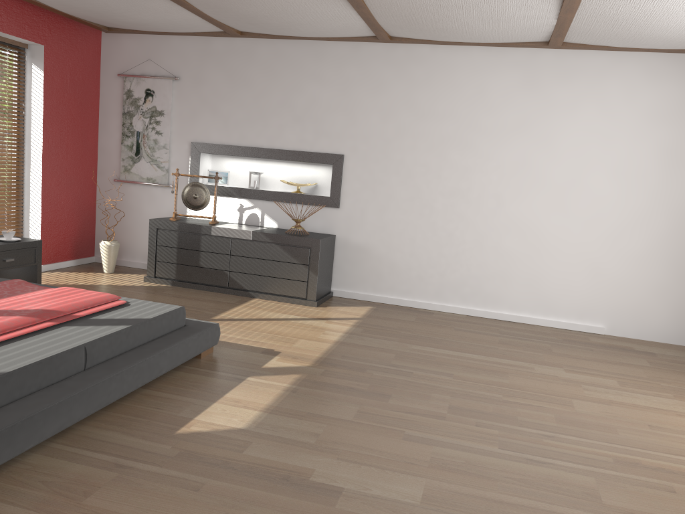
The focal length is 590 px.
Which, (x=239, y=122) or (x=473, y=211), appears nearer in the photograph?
(x=473, y=211)

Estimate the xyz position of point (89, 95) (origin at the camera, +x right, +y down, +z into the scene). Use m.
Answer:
(-2.59, -1.66, 6.08)

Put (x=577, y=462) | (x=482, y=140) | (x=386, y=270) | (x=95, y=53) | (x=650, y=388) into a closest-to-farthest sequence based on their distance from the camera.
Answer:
(x=577, y=462)
(x=650, y=388)
(x=482, y=140)
(x=386, y=270)
(x=95, y=53)

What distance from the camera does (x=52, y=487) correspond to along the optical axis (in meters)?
2.11

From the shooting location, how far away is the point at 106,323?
3101 millimetres

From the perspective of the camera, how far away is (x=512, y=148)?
17.2 ft

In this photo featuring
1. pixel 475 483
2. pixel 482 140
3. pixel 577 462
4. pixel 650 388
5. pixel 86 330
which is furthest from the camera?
pixel 482 140

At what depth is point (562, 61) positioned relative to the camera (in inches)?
199

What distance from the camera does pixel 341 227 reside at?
18.8ft

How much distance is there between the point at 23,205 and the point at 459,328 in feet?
13.8

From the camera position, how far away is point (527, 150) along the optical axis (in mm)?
5219

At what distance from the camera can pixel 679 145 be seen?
491 cm

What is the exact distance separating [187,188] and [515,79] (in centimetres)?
317

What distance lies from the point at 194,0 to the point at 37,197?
2537 millimetres

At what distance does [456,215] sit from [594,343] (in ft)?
5.25

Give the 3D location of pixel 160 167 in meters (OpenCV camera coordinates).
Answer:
(-1.87, -0.92, 6.12)

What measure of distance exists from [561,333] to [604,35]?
2405 mm

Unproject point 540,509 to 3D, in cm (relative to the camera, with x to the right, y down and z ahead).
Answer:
(75, 96, 226)

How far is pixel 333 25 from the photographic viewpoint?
184 inches

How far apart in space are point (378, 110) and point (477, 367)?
2.67 m

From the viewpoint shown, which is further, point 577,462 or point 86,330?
point 86,330

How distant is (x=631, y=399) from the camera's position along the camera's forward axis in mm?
3601

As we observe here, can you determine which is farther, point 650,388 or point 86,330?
point 650,388
